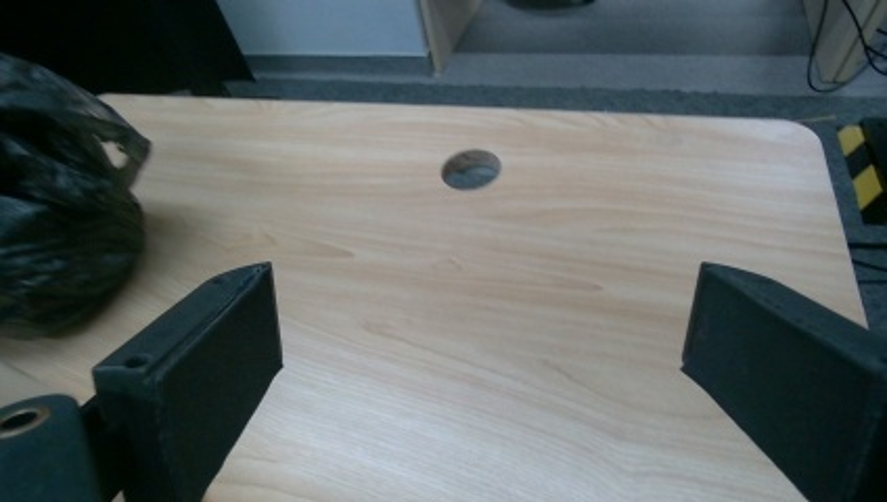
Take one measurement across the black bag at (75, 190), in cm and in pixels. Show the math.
Physical span: about 17.5 cm
Endpoints: (75, 86), (75, 321)
Span in the image = 321 - 86 = 235 px
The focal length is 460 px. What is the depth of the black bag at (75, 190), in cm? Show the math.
Depth = focal length * physical span / span in the image = 460 * 17.5 / 235 = 34.3 cm
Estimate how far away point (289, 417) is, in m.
0.268
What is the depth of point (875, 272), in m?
0.887
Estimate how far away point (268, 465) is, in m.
0.252
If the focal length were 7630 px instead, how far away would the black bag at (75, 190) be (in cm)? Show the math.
Depth = focal length * physical span / span in the image = 7630 * 17.5 / 235 = 568.2 cm
